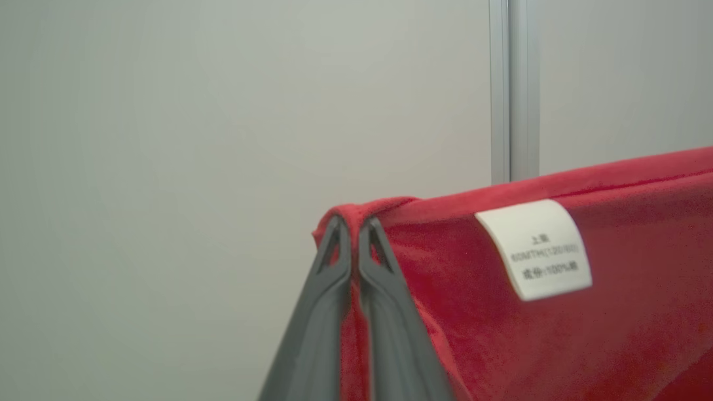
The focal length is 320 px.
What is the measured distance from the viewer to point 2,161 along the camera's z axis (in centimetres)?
38.8

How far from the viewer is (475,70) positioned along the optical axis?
44.0cm

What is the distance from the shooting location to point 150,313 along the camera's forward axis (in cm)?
41.1

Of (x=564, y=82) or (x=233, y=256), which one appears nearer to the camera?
(x=233, y=256)

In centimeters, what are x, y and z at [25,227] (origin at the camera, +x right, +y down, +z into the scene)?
(-42.1, 3.5, 39.5)

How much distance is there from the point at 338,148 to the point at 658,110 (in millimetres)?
496

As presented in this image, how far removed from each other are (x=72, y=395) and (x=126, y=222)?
0.810 feet

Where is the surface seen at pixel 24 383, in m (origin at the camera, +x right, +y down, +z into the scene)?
(-0.443, 0.245, 0.403)

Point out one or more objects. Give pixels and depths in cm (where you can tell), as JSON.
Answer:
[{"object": "red garment", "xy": [611, 370]}, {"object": "white label", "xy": [537, 248]}, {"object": "pale wall", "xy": [140, 140], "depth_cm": 40.3}, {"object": "metal post", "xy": [513, 76], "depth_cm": 46.1}]

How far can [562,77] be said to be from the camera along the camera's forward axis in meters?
0.459

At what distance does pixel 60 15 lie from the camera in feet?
1.271

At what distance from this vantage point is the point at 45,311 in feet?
1.319

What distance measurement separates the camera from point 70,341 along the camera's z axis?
40.6 cm

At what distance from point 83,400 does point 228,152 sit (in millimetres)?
383

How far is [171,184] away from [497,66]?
1.548 ft

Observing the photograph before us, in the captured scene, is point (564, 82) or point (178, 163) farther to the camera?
point (564, 82)

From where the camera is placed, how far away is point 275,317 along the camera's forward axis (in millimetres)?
421

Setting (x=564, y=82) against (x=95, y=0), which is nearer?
(x=95, y=0)
